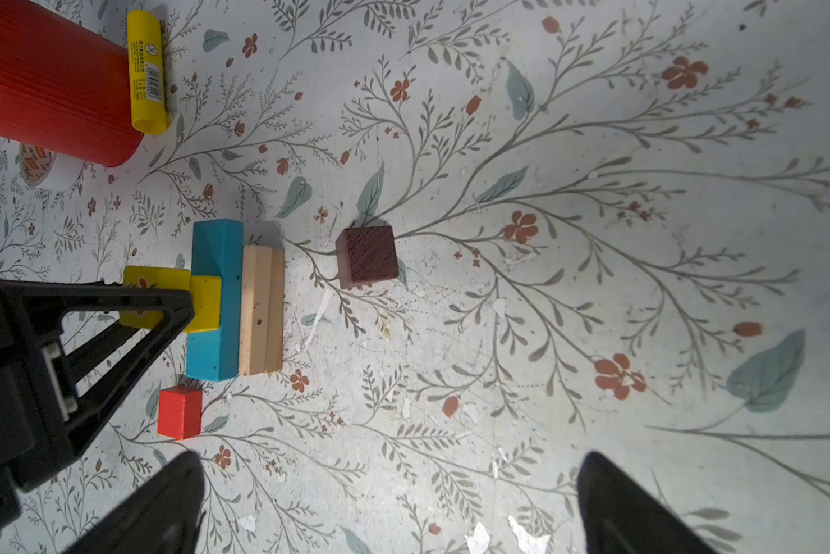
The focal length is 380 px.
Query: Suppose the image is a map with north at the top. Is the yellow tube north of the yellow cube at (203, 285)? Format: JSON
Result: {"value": "yes"}
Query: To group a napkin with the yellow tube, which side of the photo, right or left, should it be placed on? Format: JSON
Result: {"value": "left"}
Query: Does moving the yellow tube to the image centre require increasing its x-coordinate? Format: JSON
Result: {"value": "yes"}
